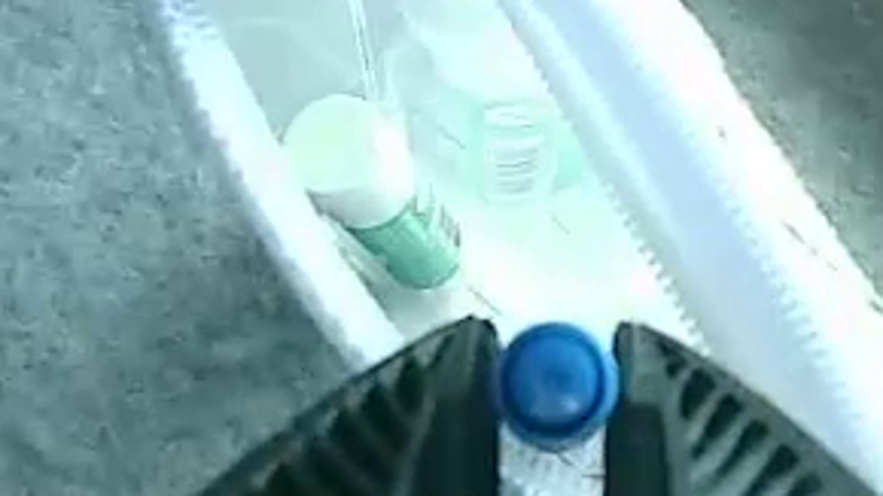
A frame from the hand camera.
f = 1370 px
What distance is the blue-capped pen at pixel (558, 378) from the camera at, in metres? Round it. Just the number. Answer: 0.13
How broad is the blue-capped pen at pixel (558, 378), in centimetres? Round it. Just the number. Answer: 1
